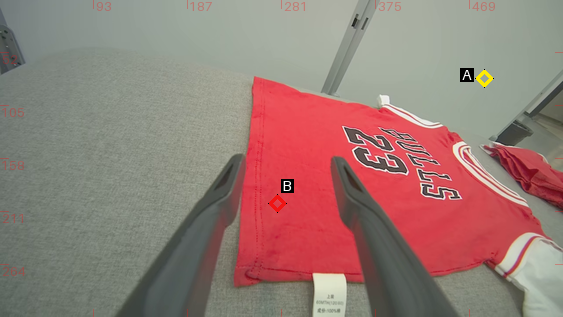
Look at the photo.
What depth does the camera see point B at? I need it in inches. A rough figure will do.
8 inches
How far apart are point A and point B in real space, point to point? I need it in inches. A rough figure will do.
42 inches
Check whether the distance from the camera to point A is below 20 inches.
Nope
